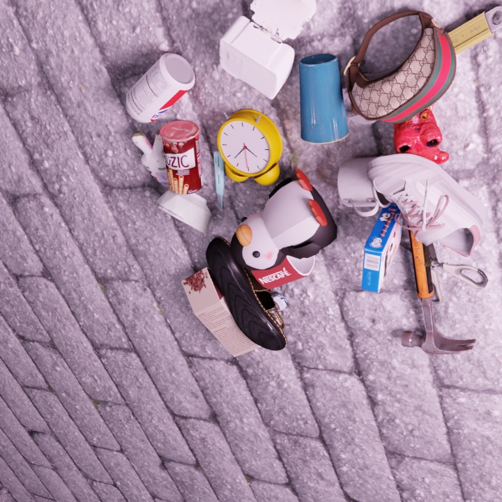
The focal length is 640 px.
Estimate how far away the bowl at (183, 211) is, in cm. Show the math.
Edges: (158, 198), (208, 225)
Actual size ≈ 11.2 cm
Size in pixels = √((208 - 158)² + (225 - 198)²) = 57 px
Distance = focal length · actual size / size in pixels = 640 · 11.2 / 57 = 125.8 cm
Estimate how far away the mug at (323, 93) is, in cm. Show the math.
Edges: (321, 54), (325, 143)
Actual size ≈ 13.9 cm
Size in pixels = √((325 - 321)² + (143 - 54)²) = 89 px
Distance = focal length · actual size / size in pixels = 640 · 13.9 / 89 = 100.0 cm
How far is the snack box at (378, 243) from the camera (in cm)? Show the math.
Edges: (397, 207), (362, 289)
Actual size ≈ 14.7 cm
Size in pixels = √((397 - 362)² + (289 - 207)²) = 89 px
Distance = focal length · actual size / size in pixels = 640 · 14.7 / 89 = 105.7 cm
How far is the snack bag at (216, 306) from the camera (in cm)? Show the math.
Edges: (191, 275), (244, 354)
Actual size ≈ 20.9 cm
Size in pixels = √((244 - 191)² + (354 - 275)²) = 95 px
Distance = focal length · actual size / size in pixels = 640 · 20.9 / 95 = 140.8 cm
